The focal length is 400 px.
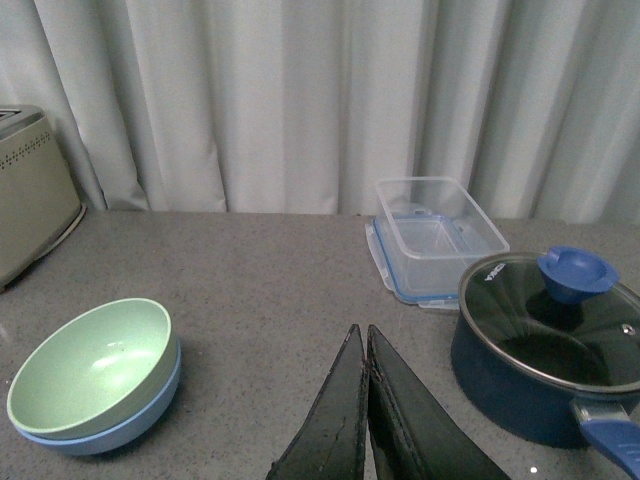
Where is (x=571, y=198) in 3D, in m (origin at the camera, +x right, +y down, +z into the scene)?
(0.428, -0.079, 0.673)

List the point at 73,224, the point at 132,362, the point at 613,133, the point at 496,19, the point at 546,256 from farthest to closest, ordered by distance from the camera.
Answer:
the point at 73,224 > the point at 613,133 > the point at 496,19 > the point at 132,362 > the point at 546,256

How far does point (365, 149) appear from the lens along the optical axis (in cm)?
63.3

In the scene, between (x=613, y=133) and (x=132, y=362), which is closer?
(x=132, y=362)

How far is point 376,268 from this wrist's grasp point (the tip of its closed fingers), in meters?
0.468

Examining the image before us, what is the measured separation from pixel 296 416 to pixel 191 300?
218 mm

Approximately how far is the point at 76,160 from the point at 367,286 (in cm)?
50.9

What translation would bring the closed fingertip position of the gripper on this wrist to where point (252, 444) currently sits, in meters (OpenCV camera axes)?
(-0.067, 0.152, 0.247)

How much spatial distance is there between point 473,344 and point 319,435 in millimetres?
323

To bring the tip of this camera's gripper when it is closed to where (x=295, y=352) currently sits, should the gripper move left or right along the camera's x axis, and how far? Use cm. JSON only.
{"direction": "left", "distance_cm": 3.5}

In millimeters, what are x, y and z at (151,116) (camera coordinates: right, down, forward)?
(-251, -191, 588)

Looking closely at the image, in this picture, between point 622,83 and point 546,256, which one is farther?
point 622,83

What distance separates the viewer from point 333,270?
0.559 m

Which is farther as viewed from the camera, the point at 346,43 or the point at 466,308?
the point at 346,43

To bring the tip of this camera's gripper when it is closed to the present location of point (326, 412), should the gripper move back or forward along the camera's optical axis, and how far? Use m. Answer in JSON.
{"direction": "back", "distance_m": 0.030}

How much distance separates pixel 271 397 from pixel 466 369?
7.44 inches

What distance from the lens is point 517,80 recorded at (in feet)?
1.924

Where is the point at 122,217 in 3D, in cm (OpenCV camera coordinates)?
(-34.9, -4.9, 70.0)

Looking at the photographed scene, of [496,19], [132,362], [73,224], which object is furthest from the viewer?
[73,224]

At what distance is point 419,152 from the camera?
2.127 feet

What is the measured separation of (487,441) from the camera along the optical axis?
0.349m

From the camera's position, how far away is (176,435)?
35.4cm

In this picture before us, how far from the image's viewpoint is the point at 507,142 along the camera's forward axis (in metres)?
0.633

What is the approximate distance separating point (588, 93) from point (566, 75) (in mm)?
67

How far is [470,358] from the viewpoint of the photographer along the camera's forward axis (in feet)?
1.197

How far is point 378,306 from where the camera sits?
0.494 metres

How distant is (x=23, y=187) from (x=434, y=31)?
60.9 centimetres
